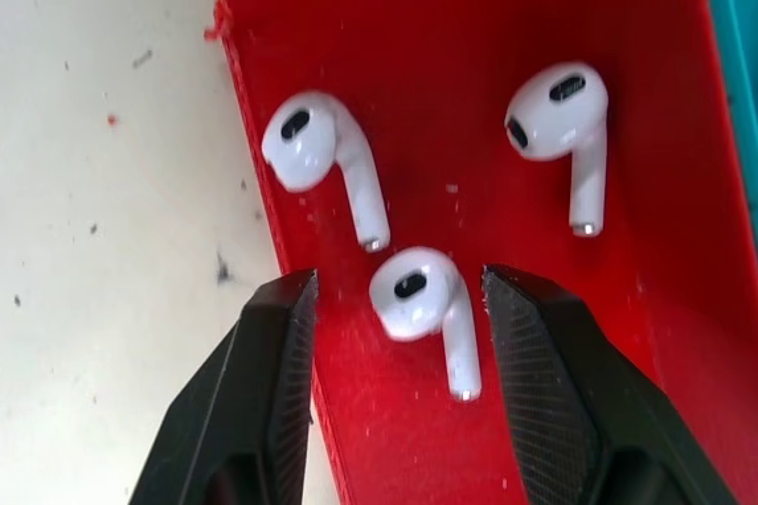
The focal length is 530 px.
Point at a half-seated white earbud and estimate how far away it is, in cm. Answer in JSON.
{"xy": [312, 134], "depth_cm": 9.5}
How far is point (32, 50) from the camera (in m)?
0.113
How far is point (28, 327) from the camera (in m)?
0.118
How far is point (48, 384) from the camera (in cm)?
11.9
